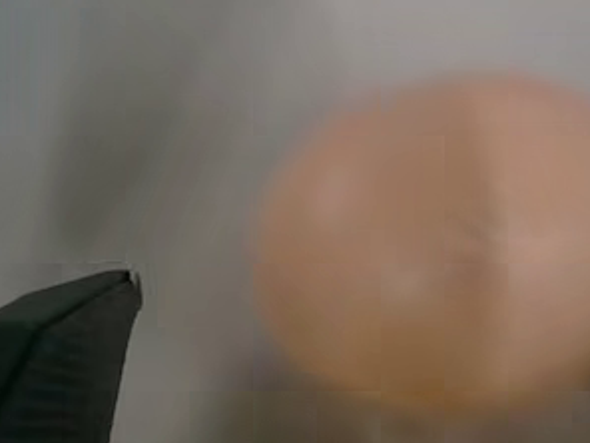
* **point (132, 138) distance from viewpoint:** 5 inches
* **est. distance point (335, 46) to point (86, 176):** 2 inches
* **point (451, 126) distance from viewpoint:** 4 inches
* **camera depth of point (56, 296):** 3 inches
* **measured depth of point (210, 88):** 6 inches
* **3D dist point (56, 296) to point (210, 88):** 3 inches
